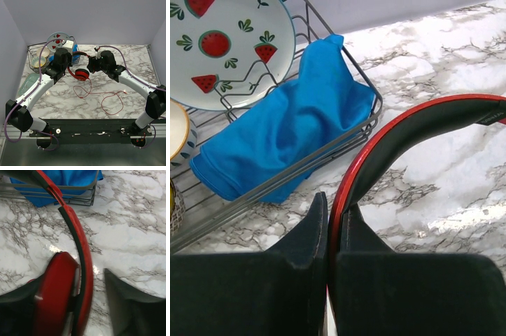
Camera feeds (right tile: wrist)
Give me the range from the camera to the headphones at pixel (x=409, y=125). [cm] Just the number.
13.3
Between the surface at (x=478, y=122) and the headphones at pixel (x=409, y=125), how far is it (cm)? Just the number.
5.2
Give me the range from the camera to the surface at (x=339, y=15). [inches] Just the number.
19.1
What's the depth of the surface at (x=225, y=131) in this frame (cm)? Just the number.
37.1
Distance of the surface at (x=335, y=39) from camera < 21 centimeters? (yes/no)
no
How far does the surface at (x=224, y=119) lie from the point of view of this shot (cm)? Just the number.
46.1
